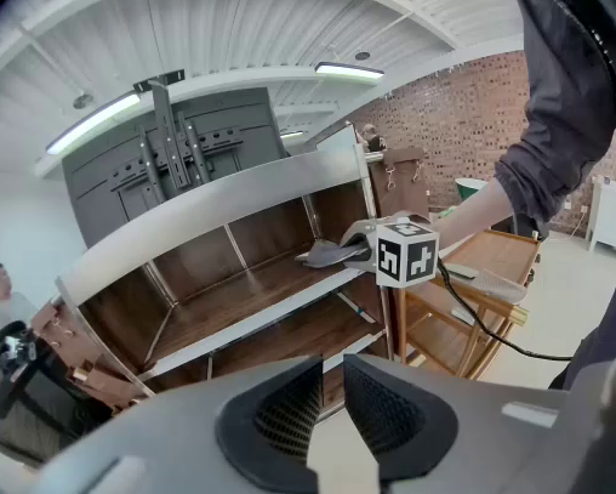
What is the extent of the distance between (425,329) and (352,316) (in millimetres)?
308

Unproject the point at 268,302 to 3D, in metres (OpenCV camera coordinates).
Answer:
(-0.107, 0.147, 0.474)

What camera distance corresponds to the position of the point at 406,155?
434mm

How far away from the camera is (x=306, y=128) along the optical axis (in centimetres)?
508.4

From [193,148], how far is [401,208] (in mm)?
878

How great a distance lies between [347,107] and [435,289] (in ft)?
16.81

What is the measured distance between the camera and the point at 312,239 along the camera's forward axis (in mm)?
853

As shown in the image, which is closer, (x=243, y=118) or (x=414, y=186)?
(x=414, y=186)

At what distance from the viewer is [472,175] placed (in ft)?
7.29

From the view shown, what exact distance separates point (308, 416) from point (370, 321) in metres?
0.65

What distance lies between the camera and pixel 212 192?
31.2 centimetres

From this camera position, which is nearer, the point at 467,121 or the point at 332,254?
the point at 332,254

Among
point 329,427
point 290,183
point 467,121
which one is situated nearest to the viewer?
point 290,183

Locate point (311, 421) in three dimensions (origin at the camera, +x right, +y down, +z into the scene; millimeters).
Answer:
(-2, 102, 80)

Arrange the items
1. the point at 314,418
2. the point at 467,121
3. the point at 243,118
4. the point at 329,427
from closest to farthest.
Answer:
the point at 314,418 < the point at 329,427 < the point at 243,118 < the point at 467,121

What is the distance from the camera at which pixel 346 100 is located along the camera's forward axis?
12.871ft

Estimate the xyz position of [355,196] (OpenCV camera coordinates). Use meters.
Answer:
(0.118, -0.131, 0.449)

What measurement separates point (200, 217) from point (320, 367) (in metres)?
0.32

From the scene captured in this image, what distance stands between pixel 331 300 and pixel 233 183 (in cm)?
73.4

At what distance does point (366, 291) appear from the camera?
2.016 feet

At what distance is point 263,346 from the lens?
2.437 feet

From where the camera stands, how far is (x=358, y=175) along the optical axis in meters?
0.40

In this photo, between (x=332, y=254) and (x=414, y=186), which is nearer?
(x=332, y=254)
